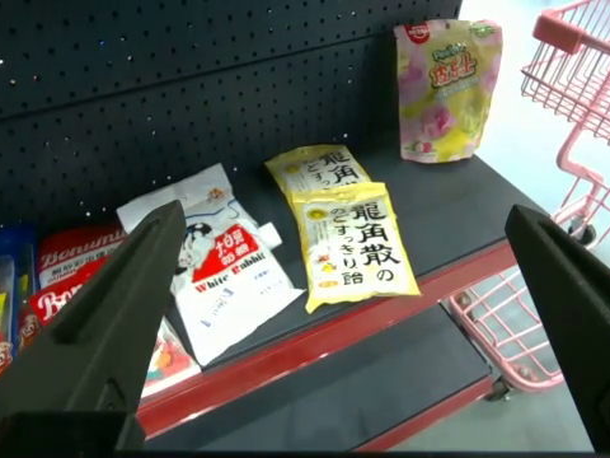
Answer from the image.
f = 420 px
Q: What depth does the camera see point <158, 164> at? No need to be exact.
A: About 57 cm.
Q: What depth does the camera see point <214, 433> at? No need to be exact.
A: About 74 cm.
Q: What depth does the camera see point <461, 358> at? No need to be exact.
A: About 83 cm.
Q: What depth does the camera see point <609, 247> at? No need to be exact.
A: About 128 cm.
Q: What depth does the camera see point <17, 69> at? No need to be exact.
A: About 43 cm.
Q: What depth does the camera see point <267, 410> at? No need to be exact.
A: About 77 cm.
